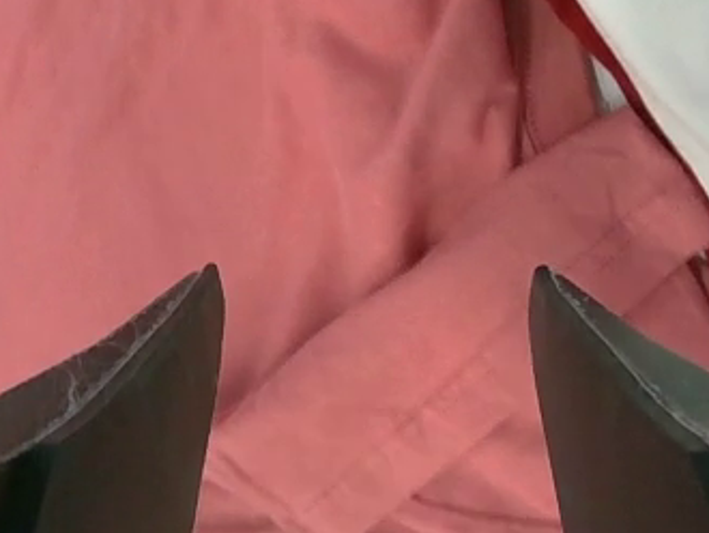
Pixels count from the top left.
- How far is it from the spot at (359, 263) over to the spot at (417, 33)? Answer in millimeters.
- 85 mm
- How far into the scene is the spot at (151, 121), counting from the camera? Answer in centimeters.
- 35.7 cm
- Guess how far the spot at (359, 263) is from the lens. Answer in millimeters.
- 306 mm
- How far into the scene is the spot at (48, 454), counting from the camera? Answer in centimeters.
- 7.8 cm
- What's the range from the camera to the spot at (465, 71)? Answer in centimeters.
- 25.8 cm
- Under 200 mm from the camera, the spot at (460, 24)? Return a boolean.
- false
